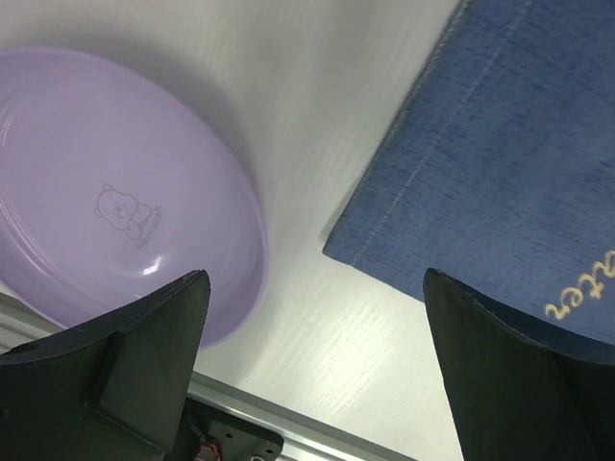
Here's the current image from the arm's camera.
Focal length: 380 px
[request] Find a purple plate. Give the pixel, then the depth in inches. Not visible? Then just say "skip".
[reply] <106, 192>, 9.2 inches
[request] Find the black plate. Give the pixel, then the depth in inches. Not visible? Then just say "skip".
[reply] skip
